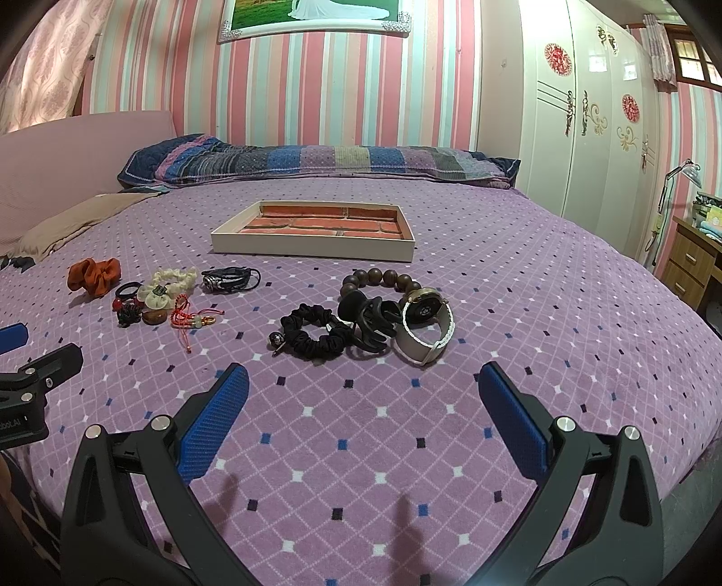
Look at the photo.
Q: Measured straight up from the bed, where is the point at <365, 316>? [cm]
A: 2.1 cm
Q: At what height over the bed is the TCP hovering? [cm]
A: 7.9 cm
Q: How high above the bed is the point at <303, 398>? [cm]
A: 0.0 cm
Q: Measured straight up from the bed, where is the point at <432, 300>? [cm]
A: 1.8 cm
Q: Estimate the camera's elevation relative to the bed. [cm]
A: 18.4 cm
